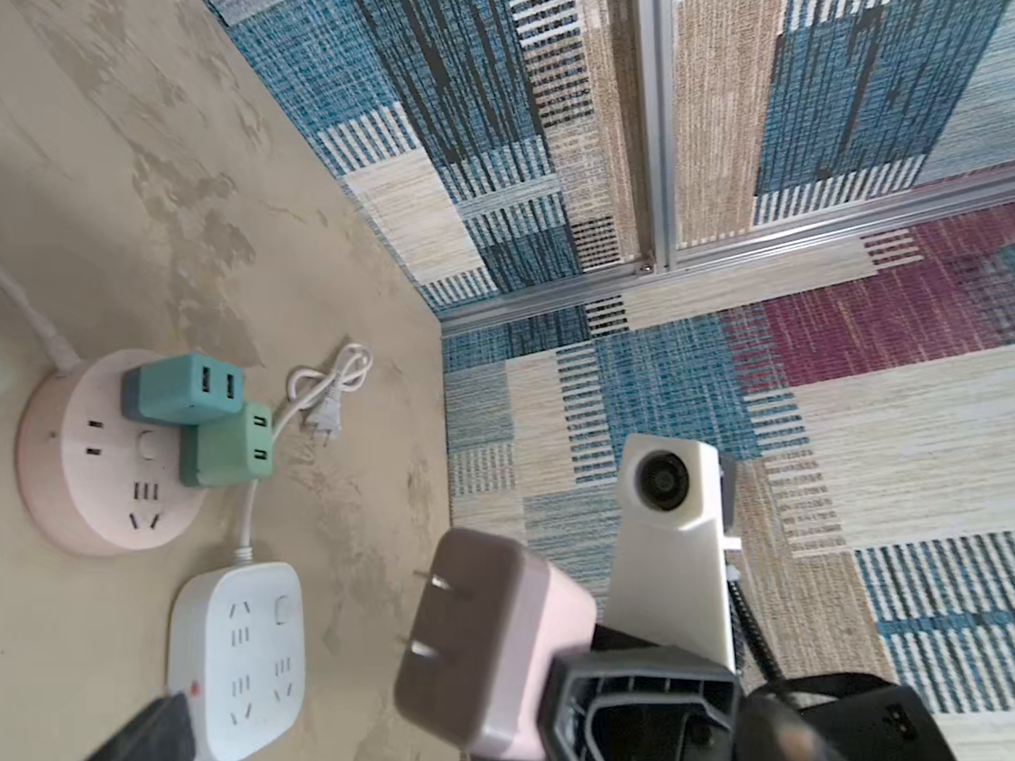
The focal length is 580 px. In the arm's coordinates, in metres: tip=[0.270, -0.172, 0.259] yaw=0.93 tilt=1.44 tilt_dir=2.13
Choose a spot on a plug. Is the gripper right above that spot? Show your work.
Plug: pixel (492, 650)
Where the gripper would land: left of the image
Gap right in the image ≈ 0.032 m
Gap up in the image ≈ 0.009 m
Image right, in the arm's axes = (cos(yaw), sin(yaw)) = (cos(0.93), sin(0.93)) = (0.598, 0.802)
Image up, in the arm's axes = (-sin(yaw), cos(yaw)) = (-0.802, 0.598)
Move = gap right × image right + gap up × image up = 0.032 × (0.598, 0.802) + 0.009 × (-0.802, 0.598) = (0.012, 0.031) m
Goal = tip + move = (0.270, -0.172) + (0.012, 0.031) = (0.282, -0.141) m
Length of the move = √(0.012² + 0.031²) = 0.033 m
Lined up (within 0.02 m)? 0.033 ≥ 0.02, so no
